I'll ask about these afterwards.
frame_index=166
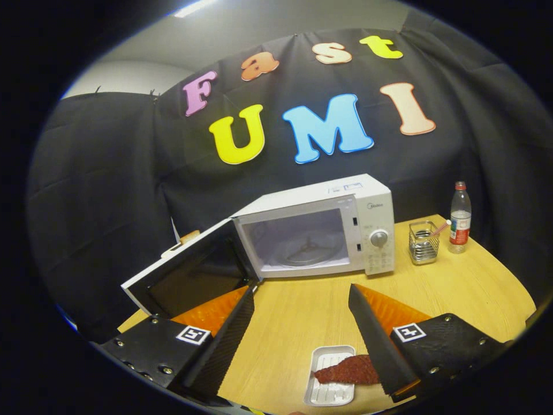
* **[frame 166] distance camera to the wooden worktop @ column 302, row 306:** 0.362 m.
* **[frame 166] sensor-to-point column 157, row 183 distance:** 0.974 m.
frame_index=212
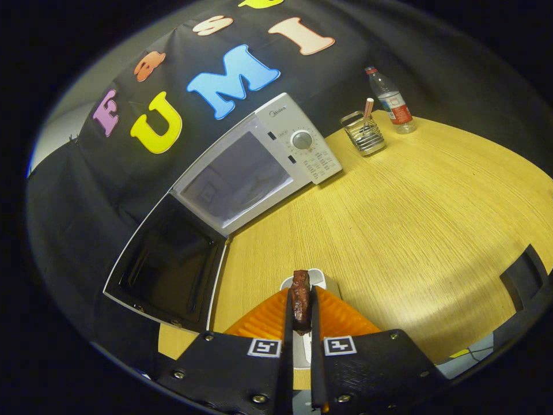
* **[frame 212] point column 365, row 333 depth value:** 0.067 m.
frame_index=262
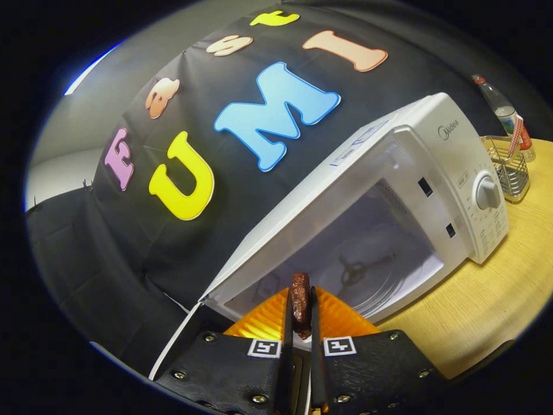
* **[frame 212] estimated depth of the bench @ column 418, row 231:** 0.194 m.
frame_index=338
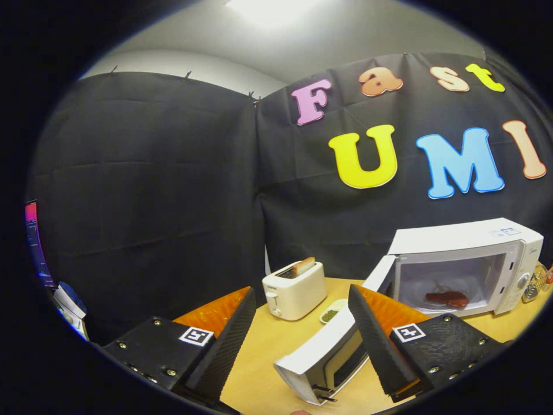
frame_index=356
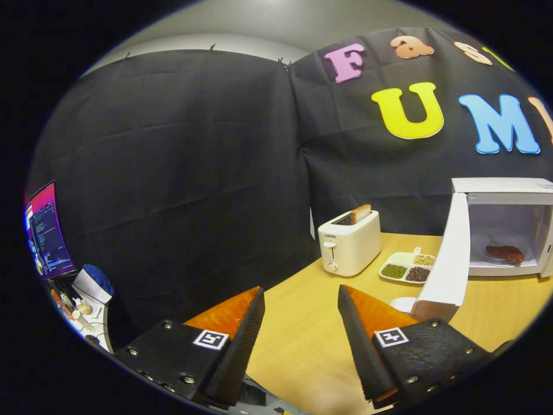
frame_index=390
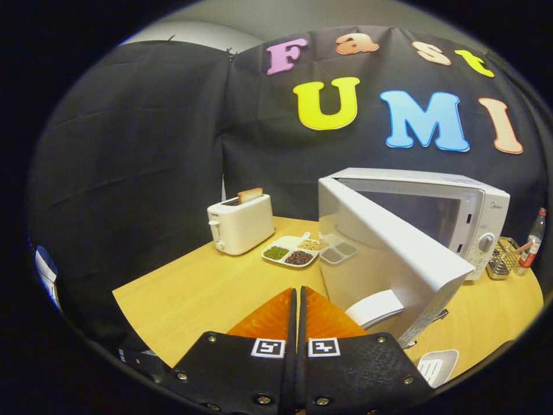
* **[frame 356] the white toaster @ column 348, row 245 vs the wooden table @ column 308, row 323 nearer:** The wooden table.
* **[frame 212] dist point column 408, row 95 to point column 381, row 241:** 0.668 m.
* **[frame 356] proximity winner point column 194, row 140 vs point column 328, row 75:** Point column 194, row 140.
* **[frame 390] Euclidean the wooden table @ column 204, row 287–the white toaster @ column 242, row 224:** 0.225 m.
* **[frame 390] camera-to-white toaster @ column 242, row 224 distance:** 0.532 m.
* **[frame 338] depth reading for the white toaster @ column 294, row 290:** 0.450 m.
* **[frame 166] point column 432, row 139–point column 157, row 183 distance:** 1.393 m.
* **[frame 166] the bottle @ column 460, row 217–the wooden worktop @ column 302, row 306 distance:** 0.448 m.
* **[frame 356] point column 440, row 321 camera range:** 0.048 m.
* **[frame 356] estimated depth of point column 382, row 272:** 0.419 m.
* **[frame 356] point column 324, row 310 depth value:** 0.351 m.
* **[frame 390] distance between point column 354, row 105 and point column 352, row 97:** 0.048 m.
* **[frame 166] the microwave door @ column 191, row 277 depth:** 0.306 m.
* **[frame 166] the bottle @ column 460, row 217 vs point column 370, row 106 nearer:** The bottle @ column 460, row 217.
